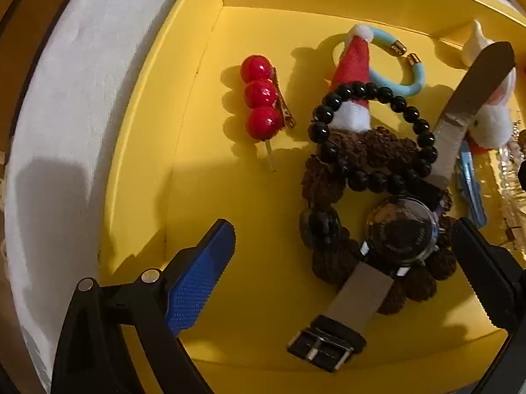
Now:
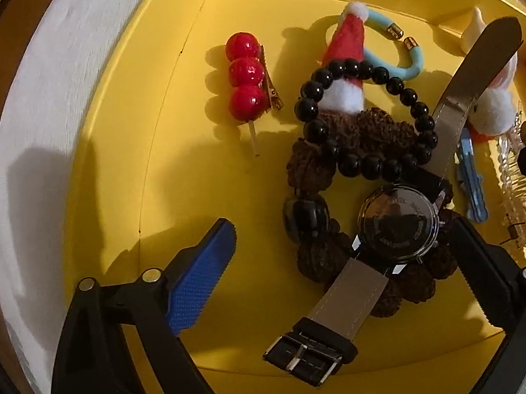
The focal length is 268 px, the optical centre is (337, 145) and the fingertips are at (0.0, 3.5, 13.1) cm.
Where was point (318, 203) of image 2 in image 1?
[330, 214]
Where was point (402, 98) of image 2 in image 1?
[405, 116]
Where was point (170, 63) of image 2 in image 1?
[187, 84]
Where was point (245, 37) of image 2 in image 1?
[258, 60]
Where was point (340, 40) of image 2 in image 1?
[347, 62]
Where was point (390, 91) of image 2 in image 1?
[394, 109]
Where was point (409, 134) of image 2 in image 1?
[411, 150]
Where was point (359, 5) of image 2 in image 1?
[364, 27]
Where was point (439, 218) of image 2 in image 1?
[439, 225]
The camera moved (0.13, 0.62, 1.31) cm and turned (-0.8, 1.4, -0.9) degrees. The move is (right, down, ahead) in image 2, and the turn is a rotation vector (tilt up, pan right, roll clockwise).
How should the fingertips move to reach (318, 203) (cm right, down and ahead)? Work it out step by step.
In image 1: (330, 214)
Lens distortion: small
Without the rotation = (330, 214) rotated by (0.8, -1.4, 0.9) degrees = (322, 210)
Shift in y = 210 − 203 = 7 px, too small to triangulate
Estimated depth ≈ 10.5 cm
Right of the camera = (x − centre x) × depth / focal length = (318 − 337) × 10.5 / 268 = -0.7 cm
Down from the camera = (y − centre y) × depth / focal length = (203 − 145) × 10.5 / 268 = 2.3 cm
From the fingertips = (right, down, depth) − fingertips = (-0.7, 2.3, 10.5) − (0.0, 3.5, 13.1) = (-0.7, -1.2, -2.6) cm
Between the fingers? maybe
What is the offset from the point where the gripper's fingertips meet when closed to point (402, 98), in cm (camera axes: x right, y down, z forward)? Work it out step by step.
In image 1: (405, 116)
Lens distortion: small
Without the rotation = (405, 116) rotated by (0.8, -1.4, 0.9) degrees = (399, 113)
Shift in y = 113 − 98 = 15 px
Pixels from centre = 113 − 145 = -32 px
Depth = (focal length × move down − pixels from centre × move ahead) / shift = (268 × 0.62 − (-32) × 1.31) / 15 = (166.16 − (-41.92)) / 15 = 208.08 / 15 = 13.9 cm
Right of the camera = (x − centre x) × depth / focal length = (402 − 337) × 13.9 / 268 = 3.4 cm
Down from the camera = (y − centre y) × depth / focal length = (98 − 145) × 13.9 / 268 = -2.4 cm
From the fingertips = (right, down, depth) − fingertips = (3.4, -2.4, 13.9) − (0.0, 3.5, 13.1) = (3.4, -5.9, 0.8) cm
Between the fingers? no
